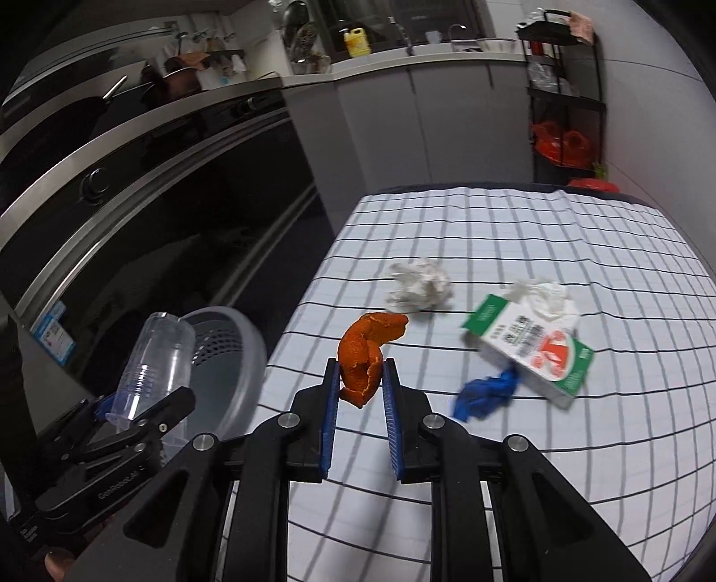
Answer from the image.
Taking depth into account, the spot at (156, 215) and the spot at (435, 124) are 46.5 in apart.
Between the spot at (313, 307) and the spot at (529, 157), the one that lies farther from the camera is the spot at (529, 157).
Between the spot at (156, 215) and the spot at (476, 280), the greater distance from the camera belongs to the spot at (156, 215).
